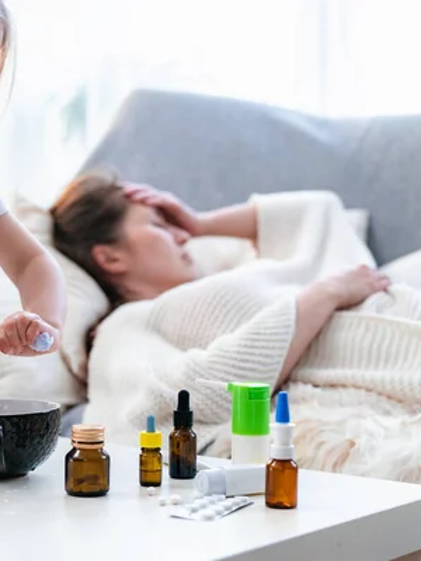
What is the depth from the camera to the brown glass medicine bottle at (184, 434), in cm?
111.7
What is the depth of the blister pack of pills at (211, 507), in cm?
94.9
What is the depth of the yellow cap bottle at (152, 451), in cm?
107.5
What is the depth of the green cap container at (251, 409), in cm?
109.5
